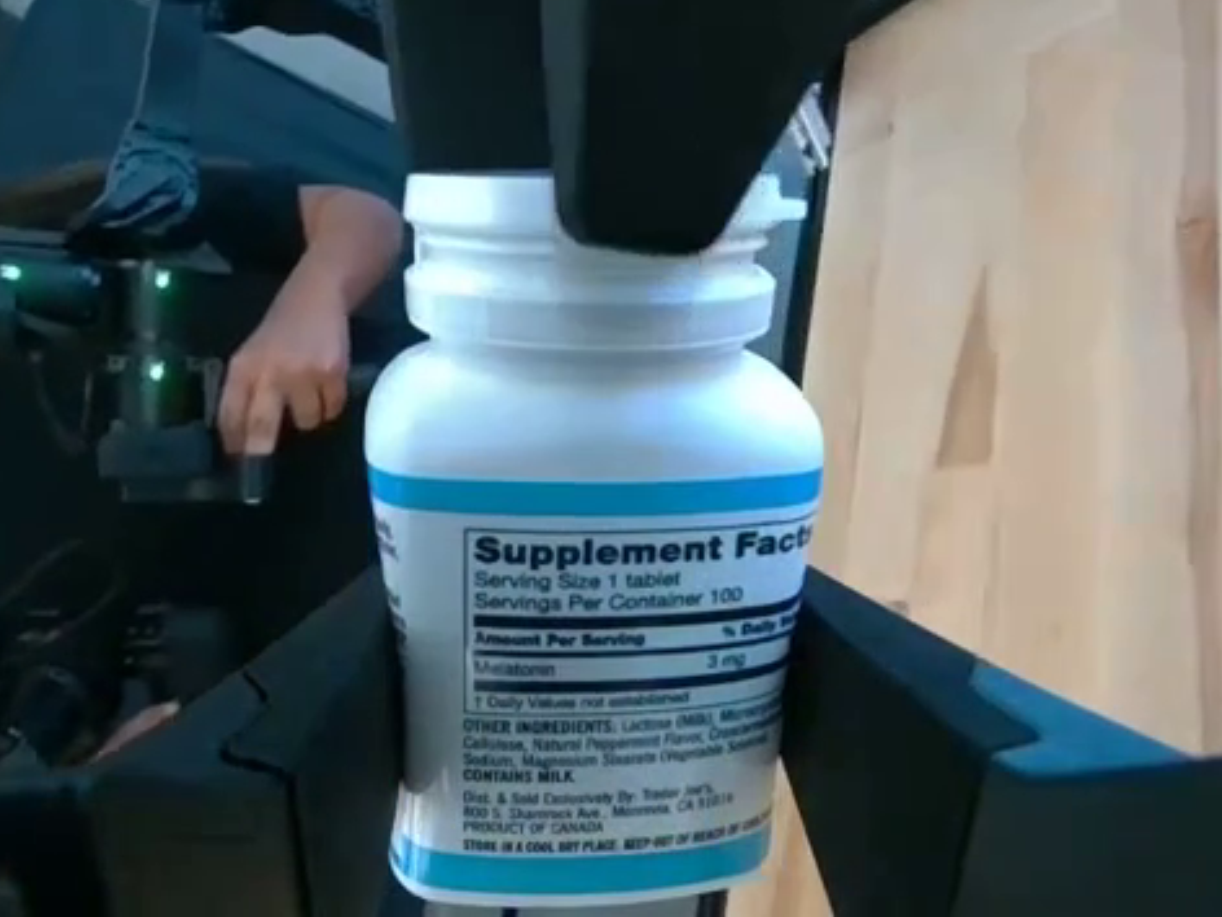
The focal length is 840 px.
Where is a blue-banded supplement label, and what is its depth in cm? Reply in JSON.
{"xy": [591, 597], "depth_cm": 8.2}
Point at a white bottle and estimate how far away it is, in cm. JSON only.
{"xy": [591, 441], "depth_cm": 8.0}
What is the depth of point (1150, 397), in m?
0.355
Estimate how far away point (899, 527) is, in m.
0.442
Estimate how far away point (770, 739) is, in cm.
9.0
